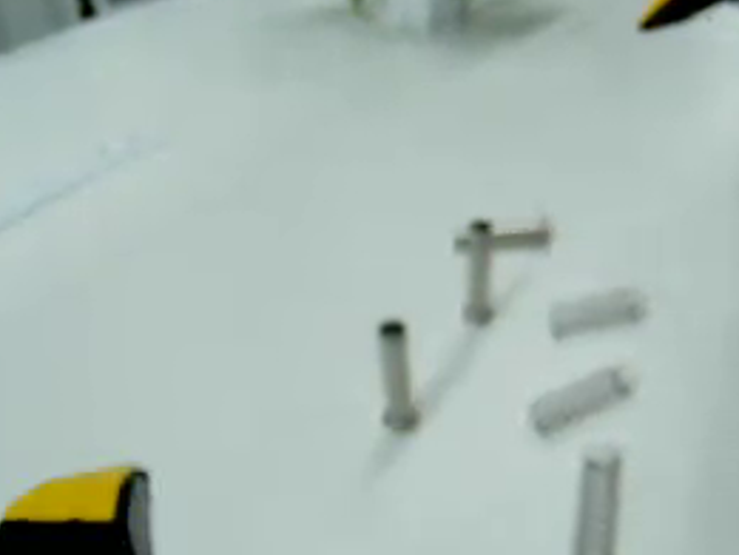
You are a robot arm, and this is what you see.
Query: What's the distance to point (126, 118) from the camera position? No need to be exact.
Result: Around 0.57 m.
Query: What's the distance to point (581, 72) from the camera position? No need to be exact.
Result: Around 0.59 m.
Query: What's the distance to point (439, 106) from the camera position? No need to be exact.
Result: Around 0.54 m.
